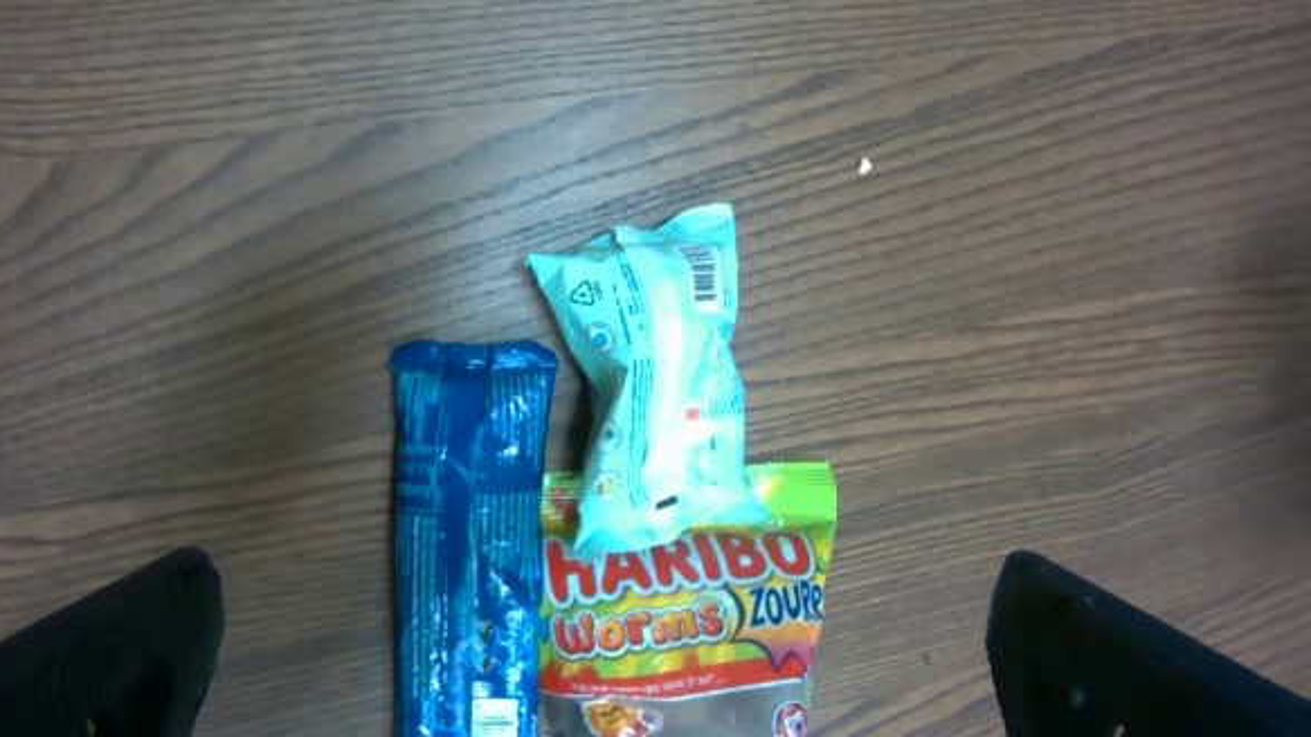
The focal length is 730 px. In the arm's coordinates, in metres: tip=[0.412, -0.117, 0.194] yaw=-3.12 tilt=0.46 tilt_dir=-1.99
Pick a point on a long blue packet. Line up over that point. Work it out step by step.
Long blue packet: pixel (473, 387)
Going straight down, the gripper lands at: (493, 403)
Error right in the image ≈ -0.007 m
Error up in the image ≈ 0.005 m
Image right, in the arm's axes = (cos(yaw), sin(yaw)) = (cos(-3.12), sin(-3.12)) = (-1.000, -0.022)
Image up, in the arm's axes = (-sin(yaw), cos(yaw)) = (0.022, -1.000)
Move = error right · image right + error up · image up = -0.007 · (-1.000, -0.022) + 0.005 · (0.022, -1.000) = (0.007, -0.005) m
Target = tip + move = (0.412, -0.117) + (0.007, -0.005) = (0.419, -0.122) m
Length of the move = √(0.007² + (-0.005)²) = 0.009 m
Lined up before moving (within 0.02 m)? 0.009 < 0.02, so yes
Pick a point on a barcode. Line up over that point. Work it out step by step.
Barcode: pixel (704, 255)
Going straight down, the gripper lands at: (493, 403)
Error right in the image ≈ 0.079 m
Error up in the image ≈ 0.055 m
Image right, in the arm's axes = (cos(yaw), sin(yaw)) = (cos(-3.12), sin(-3.12)) = (-1.000, -0.022)
Image up, in the arm's axes = (-sin(yaw), cos(yaw)) = (0.022, -1.000)
Move = error right · image right + error up · image up = 0.079 · (-1.000, -0.022) + 0.055 · (0.022, -1.000) = (-0.078, -0.057) m
Target = tip + move = (0.412, -0.117) + (-0.078, -0.057) = (0.334, -0.174) m
Length of the move = √((-0.078)² + (-0.057)²) = 0.097 m
Lined up before moving (within 0.02 m)? 0.097 ≥ 0.02, so no
